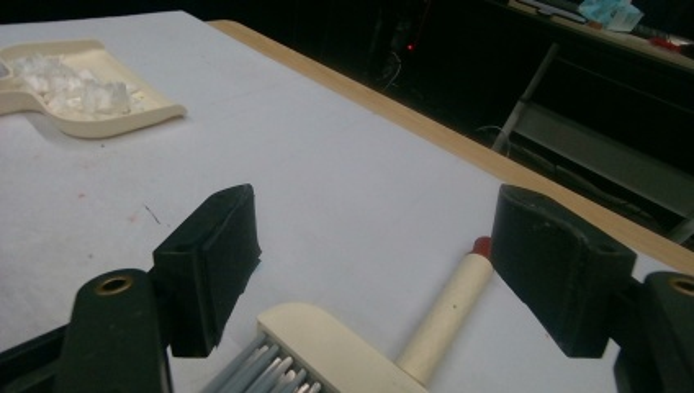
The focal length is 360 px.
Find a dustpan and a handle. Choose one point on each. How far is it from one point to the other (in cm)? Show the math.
Dustpan: at (82, 53), depth ≈ 40.8 cm
Handle: at (419, 357), depth ≈ 20.2 cm
Gap across the image ≈ 43.2 cm
Depth gap = 40.8 - 20.2 = 20.6 cm
Total distance = √(gap across the image² + depth gap²) = √(43.2² + 20.6²) = 47.9 cm
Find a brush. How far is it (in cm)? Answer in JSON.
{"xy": [306, 356], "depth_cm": 18.0}
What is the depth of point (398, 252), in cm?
27.7
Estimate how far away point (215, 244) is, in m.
0.072
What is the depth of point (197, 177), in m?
0.293
